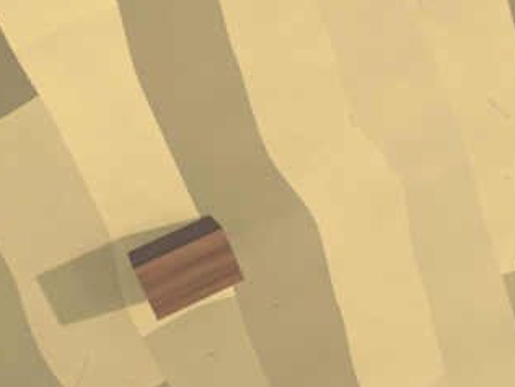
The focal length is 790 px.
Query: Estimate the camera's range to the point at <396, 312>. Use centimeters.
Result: Approx. 31.4 cm.
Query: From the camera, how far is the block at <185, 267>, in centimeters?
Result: Approx. 26.6 cm.
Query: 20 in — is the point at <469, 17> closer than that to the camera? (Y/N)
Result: Y.
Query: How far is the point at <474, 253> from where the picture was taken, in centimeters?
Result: Approx. 31.8 cm.
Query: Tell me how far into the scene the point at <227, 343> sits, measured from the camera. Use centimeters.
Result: Approx. 29.9 cm.
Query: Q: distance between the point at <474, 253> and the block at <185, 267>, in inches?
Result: Approx. 4.9 in.
